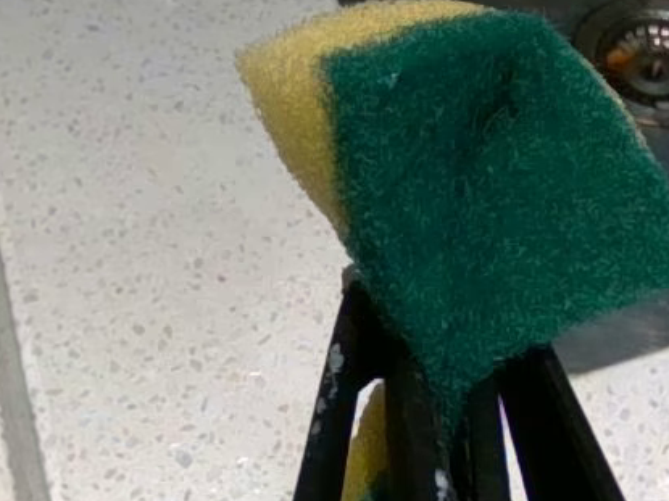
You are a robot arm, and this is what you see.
the surface at 208,176 z-depth - 42 cm.
depth to the surface at 207,413 - 37 cm.
larger camera distance the surface at 186,76 or the surface at 299,343 - The surface at 186,76.
